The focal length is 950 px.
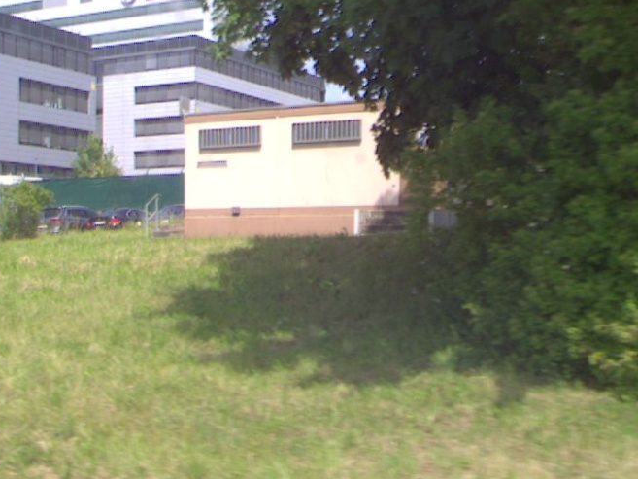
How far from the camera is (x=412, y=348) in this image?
8.51 metres

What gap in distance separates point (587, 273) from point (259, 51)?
588 centimetres

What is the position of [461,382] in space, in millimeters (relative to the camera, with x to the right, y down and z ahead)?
(1056, 1022, 7147)

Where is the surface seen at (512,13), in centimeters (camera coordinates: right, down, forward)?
(148, -167, 740)

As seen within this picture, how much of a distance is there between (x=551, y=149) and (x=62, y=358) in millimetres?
4451

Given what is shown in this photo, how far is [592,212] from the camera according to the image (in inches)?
271

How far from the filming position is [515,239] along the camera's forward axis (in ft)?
26.5

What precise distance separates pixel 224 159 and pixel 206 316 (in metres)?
15.9

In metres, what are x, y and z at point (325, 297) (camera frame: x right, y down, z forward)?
(0.07, 0.70, 12.03)

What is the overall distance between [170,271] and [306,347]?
6.70 meters

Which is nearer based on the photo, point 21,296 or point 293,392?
point 293,392

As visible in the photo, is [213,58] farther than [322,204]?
No

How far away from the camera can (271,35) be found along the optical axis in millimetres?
11475

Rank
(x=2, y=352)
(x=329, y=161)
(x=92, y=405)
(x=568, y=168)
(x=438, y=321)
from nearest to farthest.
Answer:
(x=92, y=405) < (x=568, y=168) < (x=2, y=352) < (x=438, y=321) < (x=329, y=161)

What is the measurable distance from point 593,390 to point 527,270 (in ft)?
4.79

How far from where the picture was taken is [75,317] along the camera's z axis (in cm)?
1056

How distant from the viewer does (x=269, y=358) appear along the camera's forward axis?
8171 mm

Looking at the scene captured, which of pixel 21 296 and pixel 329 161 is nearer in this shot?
pixel 21 296

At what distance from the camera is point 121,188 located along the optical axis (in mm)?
57433

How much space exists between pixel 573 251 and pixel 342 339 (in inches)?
106

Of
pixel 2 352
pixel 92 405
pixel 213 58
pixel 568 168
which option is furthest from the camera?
pixel 213 58

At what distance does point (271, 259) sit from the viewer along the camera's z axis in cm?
1663

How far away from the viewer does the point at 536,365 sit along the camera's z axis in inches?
283
